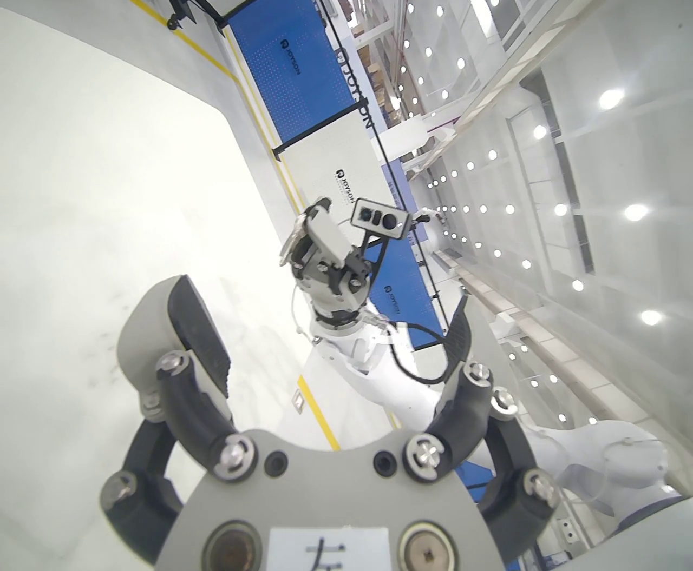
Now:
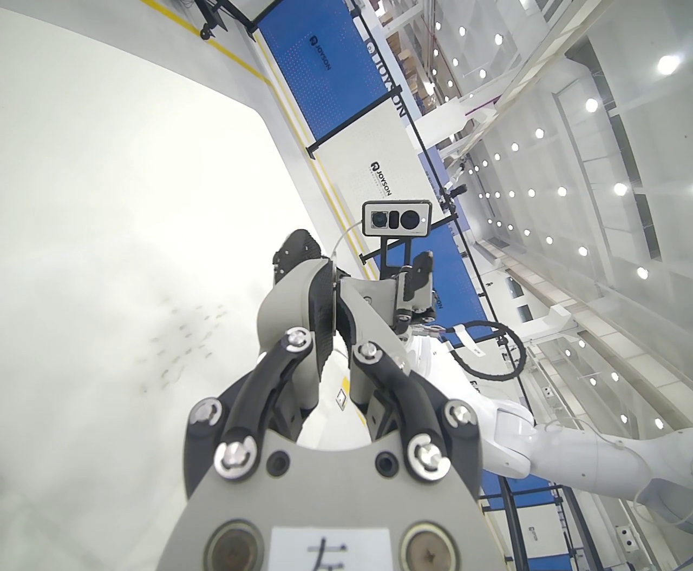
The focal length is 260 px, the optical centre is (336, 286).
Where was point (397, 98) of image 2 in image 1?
[364, 110]
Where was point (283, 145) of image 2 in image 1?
[248, 146]
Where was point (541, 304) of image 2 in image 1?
[488, 312]
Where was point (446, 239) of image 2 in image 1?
[405, 248]
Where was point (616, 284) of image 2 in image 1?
[554, 294]
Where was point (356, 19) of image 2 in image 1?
[328, 28]
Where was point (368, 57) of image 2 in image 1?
[338, 66]
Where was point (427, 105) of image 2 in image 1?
[392, 118]
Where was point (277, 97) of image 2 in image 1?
[245, 96]
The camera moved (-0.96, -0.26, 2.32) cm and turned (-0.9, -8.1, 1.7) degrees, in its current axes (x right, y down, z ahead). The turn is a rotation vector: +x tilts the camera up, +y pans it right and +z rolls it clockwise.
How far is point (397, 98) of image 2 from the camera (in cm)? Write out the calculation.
In image 1: (364, 110)
Lens distortion: small
Corrected for the turn = (364, 110) rotated by (0.9, 8.1, -1.7) degrees = (397, 98)
Disparity in x = 397 − 397 = 0 px, too small to triangulate
Depth by eye ≈ 240.5 cm
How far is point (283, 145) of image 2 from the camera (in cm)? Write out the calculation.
In image 1: (248, 146)
Lens distortion: small
Corrected for the turn = (248, 146) rotated by (0.9, 8.1, -1.7) degrees = (283, 148)
Disparity in y = 148 − 145 = 3 px, too small to triangulate
Depth by eye ≈ 239.3 cm
